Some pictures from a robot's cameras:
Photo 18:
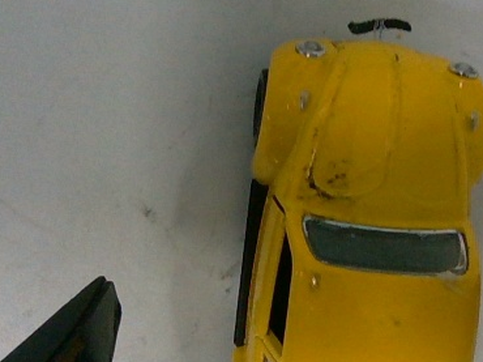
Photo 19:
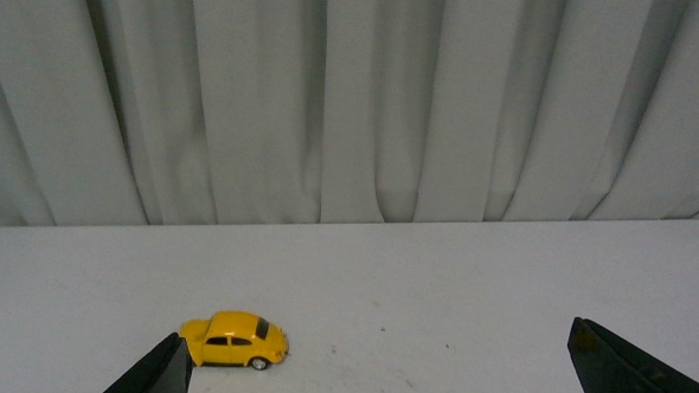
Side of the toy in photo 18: right.
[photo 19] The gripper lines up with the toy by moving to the left.
